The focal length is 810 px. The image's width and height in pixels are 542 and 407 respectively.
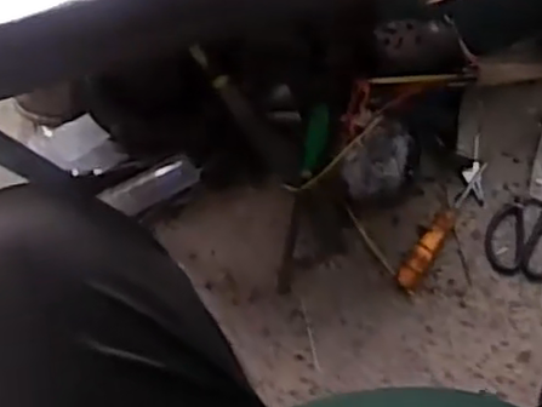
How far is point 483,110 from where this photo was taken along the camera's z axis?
1005 millimetres

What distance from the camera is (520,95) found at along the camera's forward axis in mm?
1012

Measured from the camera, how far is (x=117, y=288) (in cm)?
57.0

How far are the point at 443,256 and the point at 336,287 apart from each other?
13.8 centimetres

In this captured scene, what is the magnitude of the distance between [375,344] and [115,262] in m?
0.482

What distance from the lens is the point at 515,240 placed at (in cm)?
98.1

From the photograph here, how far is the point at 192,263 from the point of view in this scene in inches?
40.45

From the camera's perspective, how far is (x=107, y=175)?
3.377 feet

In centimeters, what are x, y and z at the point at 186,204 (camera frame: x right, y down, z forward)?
(-10.4, 0.0, 105.0)

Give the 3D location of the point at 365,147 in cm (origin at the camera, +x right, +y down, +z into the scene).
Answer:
(11.5, -6.8, 96.7)

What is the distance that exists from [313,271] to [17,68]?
0.423 meters

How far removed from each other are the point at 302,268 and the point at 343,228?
0.238 feet

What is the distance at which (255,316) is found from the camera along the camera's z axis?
100.5 centimetres

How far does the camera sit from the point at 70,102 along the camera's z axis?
1007 mm

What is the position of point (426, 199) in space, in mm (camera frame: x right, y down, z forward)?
(194, -5, 988)

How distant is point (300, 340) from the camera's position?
0.995 metres
